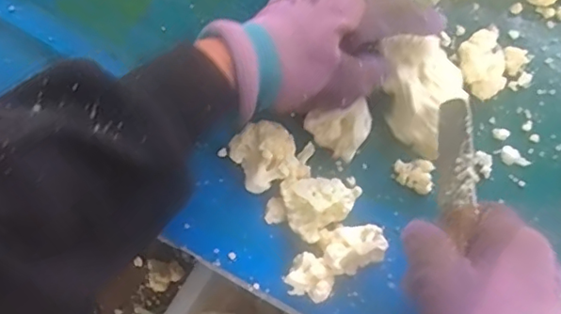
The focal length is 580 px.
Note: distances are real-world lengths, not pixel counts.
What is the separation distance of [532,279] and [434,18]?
0.176 m

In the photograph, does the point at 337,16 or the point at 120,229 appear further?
the point at 337,16

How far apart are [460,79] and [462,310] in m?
0.180

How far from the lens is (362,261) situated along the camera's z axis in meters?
0.368

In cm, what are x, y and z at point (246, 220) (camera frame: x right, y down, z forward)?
(-2.3, 4.3, 39.0)

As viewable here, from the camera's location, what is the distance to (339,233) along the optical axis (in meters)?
0.365

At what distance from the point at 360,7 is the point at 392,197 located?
0.424 ft

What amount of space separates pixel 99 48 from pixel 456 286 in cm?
28.3

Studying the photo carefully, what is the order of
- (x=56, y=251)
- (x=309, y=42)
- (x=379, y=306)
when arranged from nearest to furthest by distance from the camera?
(x=56, y=251), (x=309, y=42), (x=379, y=306)

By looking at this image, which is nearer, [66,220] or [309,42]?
[66,220]

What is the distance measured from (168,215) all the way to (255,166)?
0.071 m

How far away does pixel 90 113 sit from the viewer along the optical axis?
0.969ft

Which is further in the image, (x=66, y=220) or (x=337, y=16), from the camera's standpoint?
(x=337, y=16)

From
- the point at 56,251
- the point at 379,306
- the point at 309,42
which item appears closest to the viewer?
the point at 56,251

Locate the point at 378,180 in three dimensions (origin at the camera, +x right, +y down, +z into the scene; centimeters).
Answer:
(6.7, 1.6, 39.4)

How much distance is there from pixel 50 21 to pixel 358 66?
225mm

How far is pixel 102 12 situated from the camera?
0.410 meters

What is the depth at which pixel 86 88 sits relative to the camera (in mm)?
297

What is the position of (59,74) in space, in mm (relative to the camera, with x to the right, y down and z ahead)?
(-116, -43, 300)

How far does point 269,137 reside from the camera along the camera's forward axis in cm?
36.5

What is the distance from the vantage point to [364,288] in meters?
0.375

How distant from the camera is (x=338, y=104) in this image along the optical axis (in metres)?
0.346

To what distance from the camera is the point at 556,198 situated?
0.383 m
